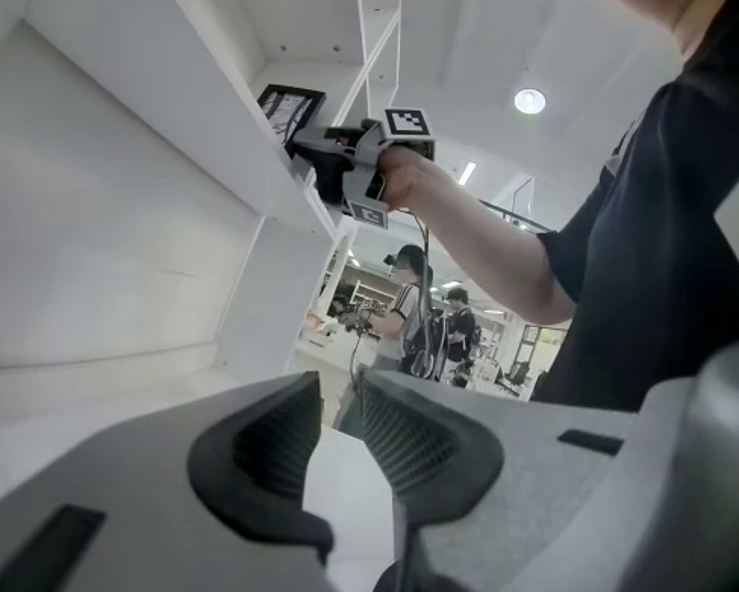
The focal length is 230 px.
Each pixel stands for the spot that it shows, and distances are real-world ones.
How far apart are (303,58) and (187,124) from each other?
346mm

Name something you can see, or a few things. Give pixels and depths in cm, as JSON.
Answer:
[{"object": "shelf", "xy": [167, 85], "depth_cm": 11.6}]

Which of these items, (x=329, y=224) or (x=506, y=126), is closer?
(x=329, y=224)

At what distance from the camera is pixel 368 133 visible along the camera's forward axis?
235mm

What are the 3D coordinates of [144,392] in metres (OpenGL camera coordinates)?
(-0.475, -0.231, -0.348)

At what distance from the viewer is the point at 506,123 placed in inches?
137.45

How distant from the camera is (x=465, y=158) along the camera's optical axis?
4.456 m

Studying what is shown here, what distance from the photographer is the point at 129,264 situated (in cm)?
27.5

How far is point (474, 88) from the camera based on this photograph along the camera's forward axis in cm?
312.9

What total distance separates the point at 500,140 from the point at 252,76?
17.407 feet

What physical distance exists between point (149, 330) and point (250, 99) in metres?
0.495

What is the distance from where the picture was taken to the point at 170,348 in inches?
17.21

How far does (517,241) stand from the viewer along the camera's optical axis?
0.272 m

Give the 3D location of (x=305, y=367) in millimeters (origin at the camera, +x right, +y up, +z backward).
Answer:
(-344, -396, -1208)

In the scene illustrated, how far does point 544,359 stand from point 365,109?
23.640 feet

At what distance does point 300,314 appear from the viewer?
62.5 cm

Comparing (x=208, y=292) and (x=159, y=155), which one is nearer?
(x=159, y=155)

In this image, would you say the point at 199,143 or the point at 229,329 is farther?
the point at 229,329
